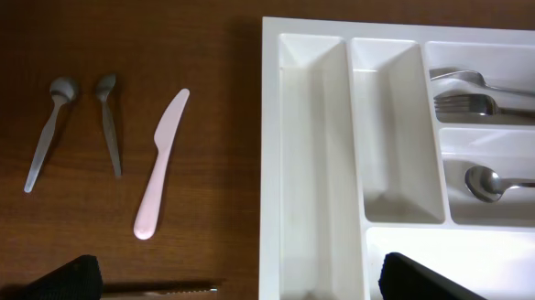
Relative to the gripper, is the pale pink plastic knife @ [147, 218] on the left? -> Yes.
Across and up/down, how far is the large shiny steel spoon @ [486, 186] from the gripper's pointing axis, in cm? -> Right 27.0 centimeters and down 9.1 centimeters.
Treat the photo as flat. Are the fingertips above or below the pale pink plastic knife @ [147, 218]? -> Below.
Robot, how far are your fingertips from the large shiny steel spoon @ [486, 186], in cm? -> ~35.5 centimeters.
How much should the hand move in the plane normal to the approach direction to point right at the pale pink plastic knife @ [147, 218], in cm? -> Left 9.7 centimeters and down 11.0 centimeters.
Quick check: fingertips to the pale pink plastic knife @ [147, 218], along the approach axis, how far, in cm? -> ~17.8 centimeters.
